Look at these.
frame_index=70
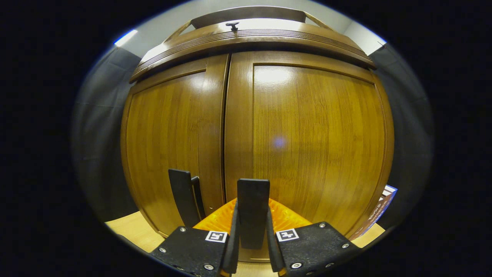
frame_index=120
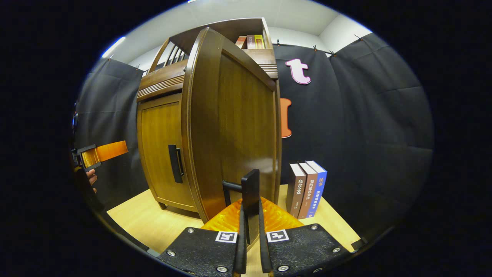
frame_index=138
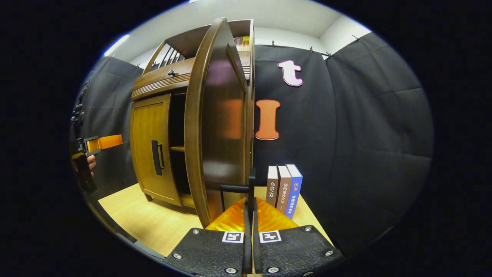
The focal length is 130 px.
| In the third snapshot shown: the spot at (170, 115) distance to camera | 0.39 m. |
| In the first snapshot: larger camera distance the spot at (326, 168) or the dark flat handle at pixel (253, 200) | The spot at (326, 168). |
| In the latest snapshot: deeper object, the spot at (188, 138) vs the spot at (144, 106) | The spot at (144, 106). |
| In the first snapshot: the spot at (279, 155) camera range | 0.14 m. |
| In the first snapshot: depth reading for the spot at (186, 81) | 0.15 m. |
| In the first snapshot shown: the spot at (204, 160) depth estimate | 0.15 m. |
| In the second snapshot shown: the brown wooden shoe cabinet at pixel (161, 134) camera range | 0.38 m. |
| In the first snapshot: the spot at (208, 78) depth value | 0.15 m. |
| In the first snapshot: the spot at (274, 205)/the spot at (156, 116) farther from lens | The spot at (156, 116). |
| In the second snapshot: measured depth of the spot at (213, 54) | 0.12 m. |
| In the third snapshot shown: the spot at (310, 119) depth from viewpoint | 0.88 m. |
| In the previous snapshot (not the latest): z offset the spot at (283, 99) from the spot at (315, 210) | 0.45 m. |
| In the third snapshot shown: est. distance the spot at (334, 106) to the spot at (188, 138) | 1.16 m. |
